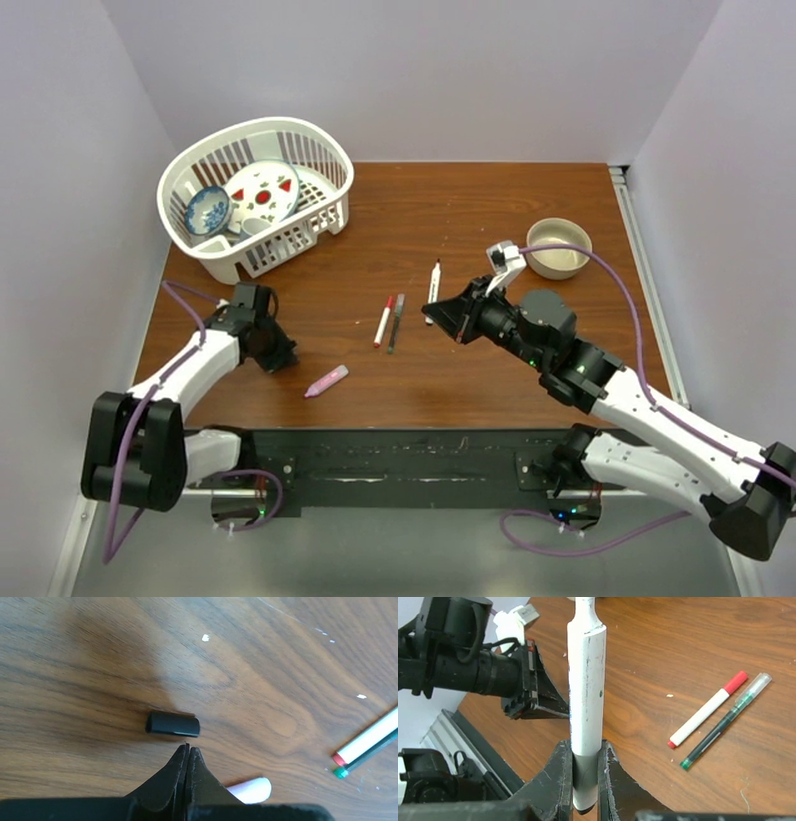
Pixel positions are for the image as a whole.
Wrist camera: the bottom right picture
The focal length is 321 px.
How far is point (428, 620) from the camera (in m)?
0.338
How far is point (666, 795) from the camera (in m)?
0.376
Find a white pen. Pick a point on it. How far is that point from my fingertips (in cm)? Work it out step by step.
Where the fingertips would meet: pixel (585, 749), depth ≈ 14.9 cm
White pen: pixel (586, 680), depth ≈ 10.8 cm
Forward = object depth - fingertip depth = 10.8 - 14.9 = -4.1 cm
Right of the fingertips ≈ 0.1 cm
Down from the fingertips ≈ -2.8 cm
Distance = √(forward² + right² + down²) = √((-4.1)² + 0.1² + (-2.8)²) = 5.0 cm
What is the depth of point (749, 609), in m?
0.408
